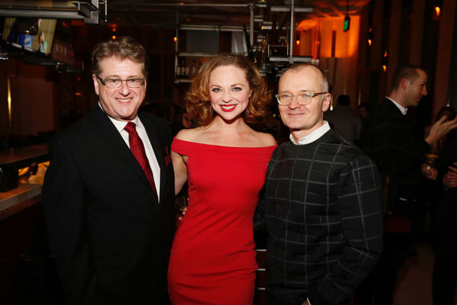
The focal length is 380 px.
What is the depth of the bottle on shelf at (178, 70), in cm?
614.3
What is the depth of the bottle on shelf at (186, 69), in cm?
625.0
